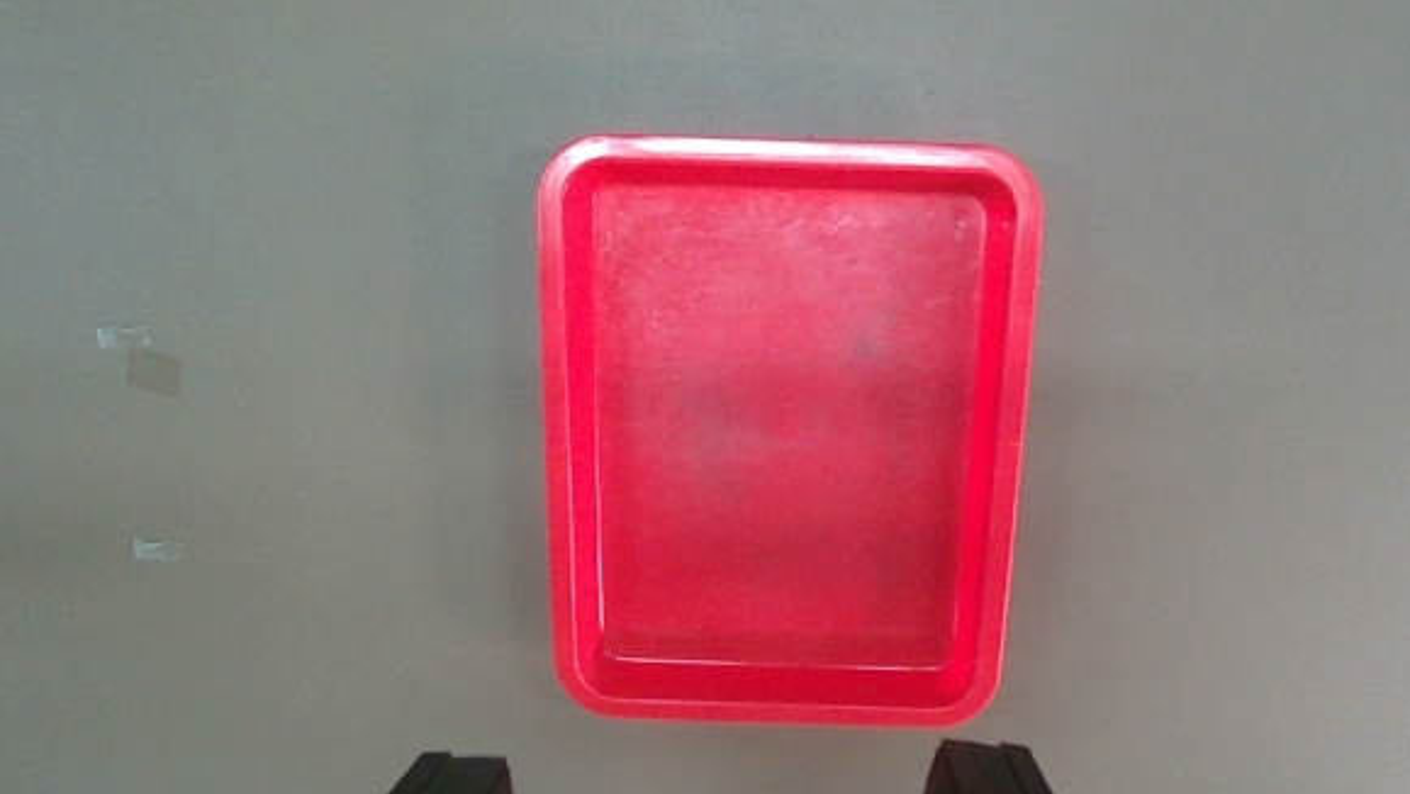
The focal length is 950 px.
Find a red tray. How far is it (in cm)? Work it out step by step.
Pixel: (568, 417)
Endpoints: (776, 721), (793, 141)
Size in the image = √((793 - 776)² + (721 - 141)²) = 580 px
Real size ≈ 33.2 cm
Depth = focal length × real size / size in the image = 950 × 33.2 / 580 = 54.4 cm
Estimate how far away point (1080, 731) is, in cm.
59.5
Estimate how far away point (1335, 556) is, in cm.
56.2
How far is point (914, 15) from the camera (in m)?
0.493
